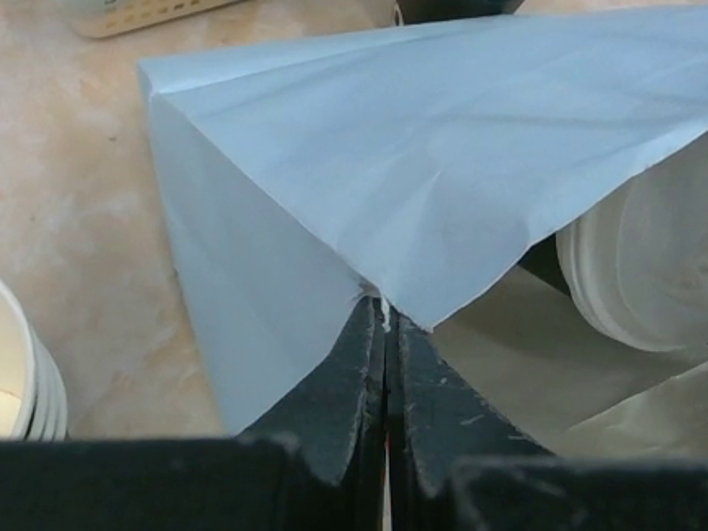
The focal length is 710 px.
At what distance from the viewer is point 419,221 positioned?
0.154 meters

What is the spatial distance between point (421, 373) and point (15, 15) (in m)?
0.425

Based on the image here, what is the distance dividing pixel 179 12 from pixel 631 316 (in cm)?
34.2

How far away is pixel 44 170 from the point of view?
0.394 m

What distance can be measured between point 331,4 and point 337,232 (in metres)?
0.360

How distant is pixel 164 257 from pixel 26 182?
86 millimetres

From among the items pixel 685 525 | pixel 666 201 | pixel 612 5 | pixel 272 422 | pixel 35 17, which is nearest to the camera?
pixel 685 525

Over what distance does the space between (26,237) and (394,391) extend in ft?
1.083

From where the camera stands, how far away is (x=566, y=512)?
3.1 centimetres

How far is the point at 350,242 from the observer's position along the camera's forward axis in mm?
158

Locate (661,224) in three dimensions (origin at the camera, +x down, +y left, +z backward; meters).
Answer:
(-0.012, -0.091, -0.205)

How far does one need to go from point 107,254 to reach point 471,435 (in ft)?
1.097

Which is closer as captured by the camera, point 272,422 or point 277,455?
point 277,455

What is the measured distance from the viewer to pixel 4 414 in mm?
289

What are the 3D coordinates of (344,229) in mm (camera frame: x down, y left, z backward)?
(-8, 2, -162)

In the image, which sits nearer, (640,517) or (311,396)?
(640,517)

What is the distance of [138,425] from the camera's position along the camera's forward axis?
35.0 centimetres

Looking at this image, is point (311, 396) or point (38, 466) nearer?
point (38, 466)

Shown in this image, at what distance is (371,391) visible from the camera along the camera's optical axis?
98 millimetres

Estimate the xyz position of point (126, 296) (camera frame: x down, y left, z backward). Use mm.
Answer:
(16, 118, -374)

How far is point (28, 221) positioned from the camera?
1.249ft

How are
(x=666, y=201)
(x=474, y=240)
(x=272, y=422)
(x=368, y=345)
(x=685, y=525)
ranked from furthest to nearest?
(x=666, y=201)
(x=474, y=240)
(x=368, y=345)
(x=272, y=422)
(x=685, y=525)

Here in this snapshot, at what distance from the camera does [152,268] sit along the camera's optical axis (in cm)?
38.2
